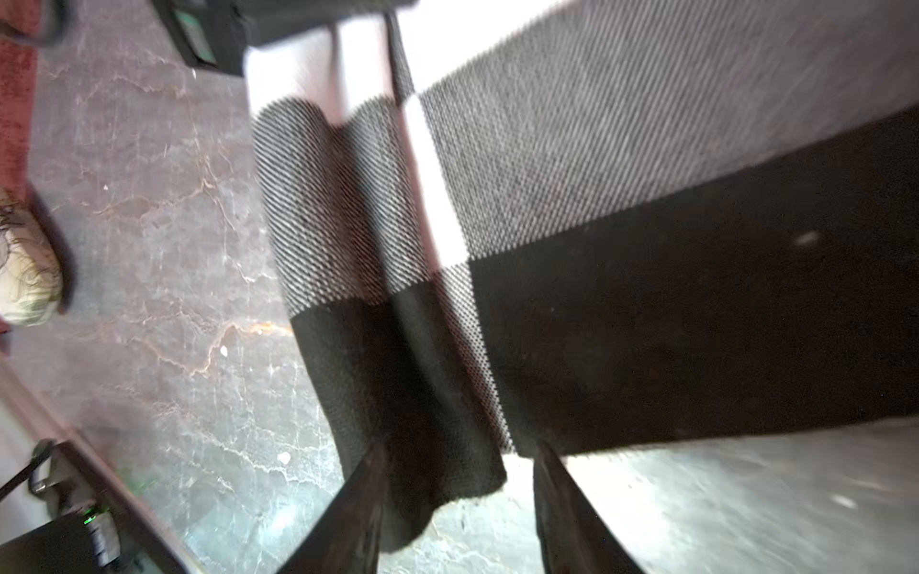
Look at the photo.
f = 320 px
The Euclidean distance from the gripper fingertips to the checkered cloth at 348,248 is 0.087m.
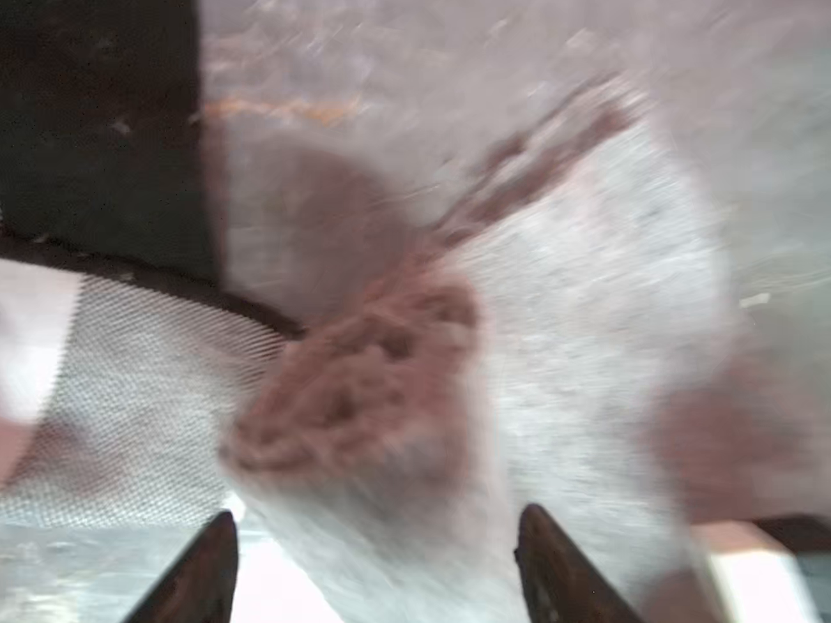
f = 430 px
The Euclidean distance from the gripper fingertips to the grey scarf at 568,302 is 0.180m.
